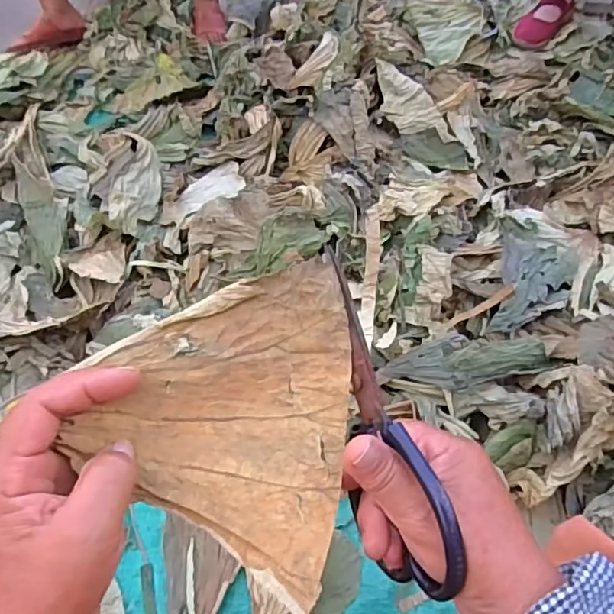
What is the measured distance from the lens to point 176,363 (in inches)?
12.58

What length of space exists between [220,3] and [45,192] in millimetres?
872

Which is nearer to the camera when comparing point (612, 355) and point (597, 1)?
point (612, 355)

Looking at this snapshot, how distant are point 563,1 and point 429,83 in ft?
1.56

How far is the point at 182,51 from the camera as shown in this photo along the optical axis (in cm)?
149.0

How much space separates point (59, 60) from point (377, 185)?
102.1cm

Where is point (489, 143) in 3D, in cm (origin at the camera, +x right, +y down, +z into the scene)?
(39.5, -35.4, 120.2)

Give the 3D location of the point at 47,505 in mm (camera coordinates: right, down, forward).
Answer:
(-119, 91, 270)

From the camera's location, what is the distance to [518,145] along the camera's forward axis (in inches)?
45.75

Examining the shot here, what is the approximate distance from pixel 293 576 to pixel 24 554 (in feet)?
0.40

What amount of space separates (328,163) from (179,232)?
0.31 m

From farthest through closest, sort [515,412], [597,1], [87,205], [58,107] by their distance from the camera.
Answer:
[597,1]
[58,107]
[87,205]
[515,412]

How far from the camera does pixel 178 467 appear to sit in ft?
1.03

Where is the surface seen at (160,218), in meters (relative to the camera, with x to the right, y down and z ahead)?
(-0.285, -0.173, 1.114)

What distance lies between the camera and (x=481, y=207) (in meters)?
1.04

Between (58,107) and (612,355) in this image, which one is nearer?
(612,355)

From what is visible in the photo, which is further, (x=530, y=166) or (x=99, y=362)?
(x=530, y=166)

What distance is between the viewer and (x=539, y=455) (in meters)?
0.81

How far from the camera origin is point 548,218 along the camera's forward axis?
3.327 feet

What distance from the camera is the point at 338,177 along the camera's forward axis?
3.312ft

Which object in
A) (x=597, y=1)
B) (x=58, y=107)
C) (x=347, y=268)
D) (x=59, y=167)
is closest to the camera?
(x=347, y=268)

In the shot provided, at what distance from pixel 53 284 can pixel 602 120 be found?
1.17 meters

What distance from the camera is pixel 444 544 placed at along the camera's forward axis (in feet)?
0.94
